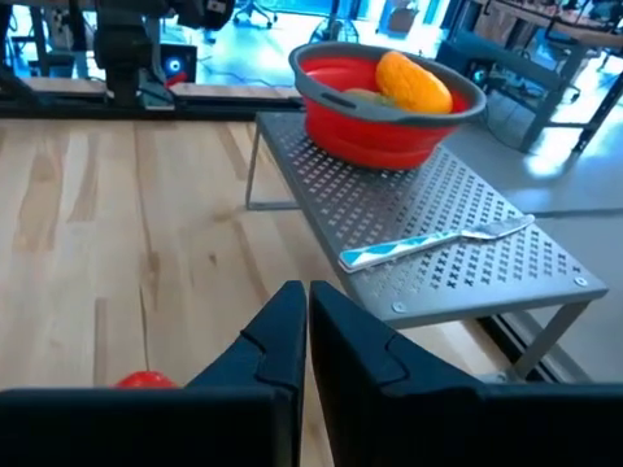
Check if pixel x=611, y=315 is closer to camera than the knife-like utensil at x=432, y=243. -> No
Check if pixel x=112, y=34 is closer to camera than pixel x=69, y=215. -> No
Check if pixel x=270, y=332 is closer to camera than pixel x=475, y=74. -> Yes
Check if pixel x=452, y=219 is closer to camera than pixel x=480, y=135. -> Yes
